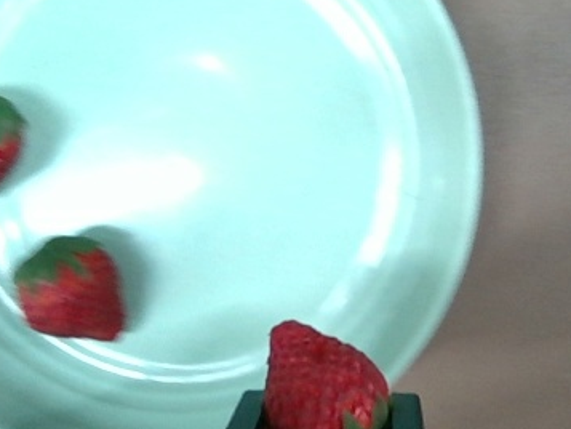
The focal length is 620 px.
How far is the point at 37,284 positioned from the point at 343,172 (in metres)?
0.101

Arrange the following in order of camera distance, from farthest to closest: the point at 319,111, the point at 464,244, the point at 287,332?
the point at 319,111
the point at 464,244
the point at 287,332

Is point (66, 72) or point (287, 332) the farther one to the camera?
point (66, 72)

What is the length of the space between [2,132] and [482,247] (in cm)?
15.9

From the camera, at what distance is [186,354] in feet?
0.728

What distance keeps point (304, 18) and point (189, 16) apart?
38 mm

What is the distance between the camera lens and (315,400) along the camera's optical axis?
0.465ft

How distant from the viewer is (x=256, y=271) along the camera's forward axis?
21.7 centimetres

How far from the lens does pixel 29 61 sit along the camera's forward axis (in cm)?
21.7

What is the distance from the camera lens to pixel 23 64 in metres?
0.217

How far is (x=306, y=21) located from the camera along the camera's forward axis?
0.672 feet

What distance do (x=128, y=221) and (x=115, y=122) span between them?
0.110 ft

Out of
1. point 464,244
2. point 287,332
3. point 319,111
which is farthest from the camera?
point 319,111

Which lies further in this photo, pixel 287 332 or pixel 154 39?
pixel 154 39

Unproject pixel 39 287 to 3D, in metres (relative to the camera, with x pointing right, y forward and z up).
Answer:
(-0.073, 0.197, -0.022)

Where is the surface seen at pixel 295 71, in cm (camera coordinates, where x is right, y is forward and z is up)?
(0.4, 20.8, 4.8)

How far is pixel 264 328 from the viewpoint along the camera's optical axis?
0.715ft

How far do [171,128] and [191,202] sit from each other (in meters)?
0.026

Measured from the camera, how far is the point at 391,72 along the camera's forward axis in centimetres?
19.8

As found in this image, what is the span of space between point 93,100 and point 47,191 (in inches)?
1.38

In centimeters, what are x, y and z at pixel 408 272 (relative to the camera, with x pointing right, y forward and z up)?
(4.0, 20.0, -1.9)

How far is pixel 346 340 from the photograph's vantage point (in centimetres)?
20.9
